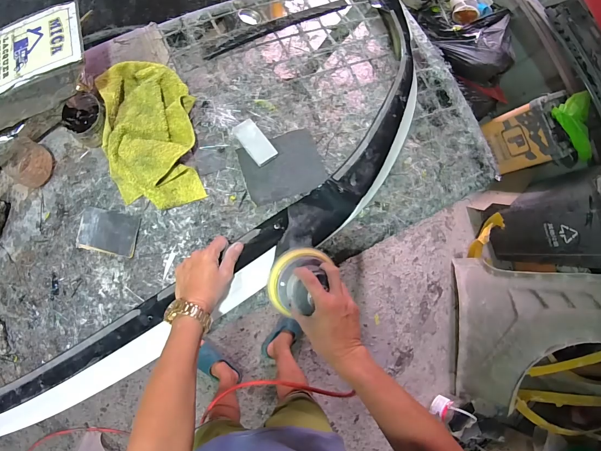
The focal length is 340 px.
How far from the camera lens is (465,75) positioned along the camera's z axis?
57.24 inches

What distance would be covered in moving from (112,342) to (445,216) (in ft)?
5.389

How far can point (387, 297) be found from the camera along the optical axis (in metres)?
1.519

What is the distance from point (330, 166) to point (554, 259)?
1.585 metres

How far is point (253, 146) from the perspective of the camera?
0.566m

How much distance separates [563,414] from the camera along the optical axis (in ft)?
4.417

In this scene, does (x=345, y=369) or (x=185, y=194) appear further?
(x=185, y=194)

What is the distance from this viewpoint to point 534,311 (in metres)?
1.207

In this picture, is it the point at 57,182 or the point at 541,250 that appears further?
the point at 541,250

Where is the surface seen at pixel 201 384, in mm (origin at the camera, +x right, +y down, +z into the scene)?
(-408, 642, 1221)

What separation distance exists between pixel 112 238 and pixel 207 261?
0.651 feet

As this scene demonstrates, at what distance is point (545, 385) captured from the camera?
1349mm

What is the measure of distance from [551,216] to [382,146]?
3.966ft

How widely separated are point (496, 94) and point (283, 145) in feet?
5.168

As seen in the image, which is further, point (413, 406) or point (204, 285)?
point (204, 285)

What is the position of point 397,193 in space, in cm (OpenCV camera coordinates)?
(18.9, -6.5, 63.6)

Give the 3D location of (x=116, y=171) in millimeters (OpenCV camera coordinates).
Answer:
(-308, -98, 500)

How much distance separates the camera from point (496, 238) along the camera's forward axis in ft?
5.546

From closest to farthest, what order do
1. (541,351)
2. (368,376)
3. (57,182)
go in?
1. (368,376)
2. (57,182)
3. (541,351)

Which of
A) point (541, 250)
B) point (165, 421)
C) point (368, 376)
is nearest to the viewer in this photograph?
point (165, 421)

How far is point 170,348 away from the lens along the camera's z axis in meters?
0.366

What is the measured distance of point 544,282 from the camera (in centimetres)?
120.9

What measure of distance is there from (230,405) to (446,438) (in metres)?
0.789
